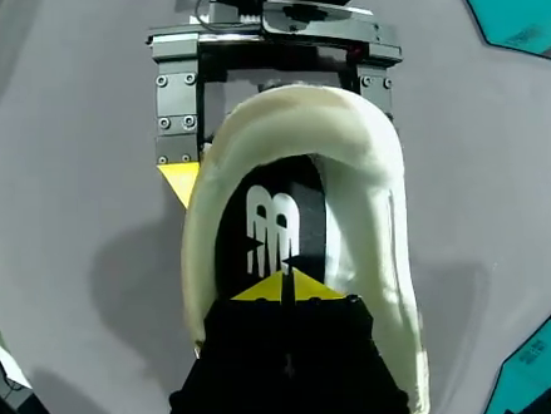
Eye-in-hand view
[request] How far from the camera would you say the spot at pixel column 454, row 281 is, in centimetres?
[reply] 18.7
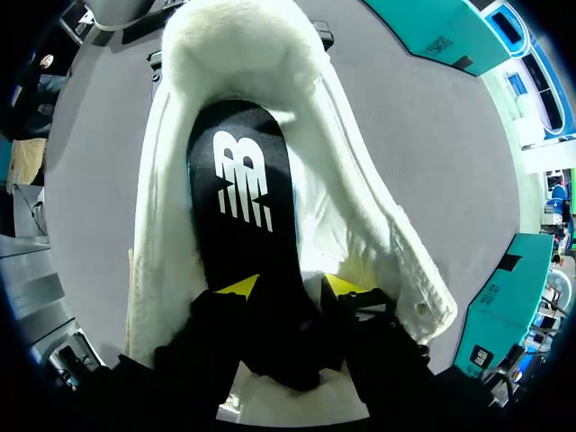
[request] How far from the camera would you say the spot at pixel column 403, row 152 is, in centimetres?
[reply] 15.8
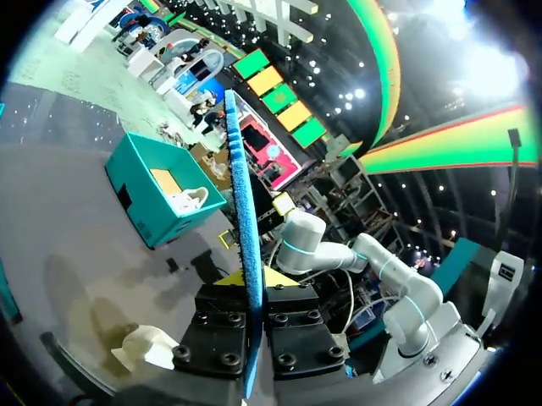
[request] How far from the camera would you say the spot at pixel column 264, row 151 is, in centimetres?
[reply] 620.4
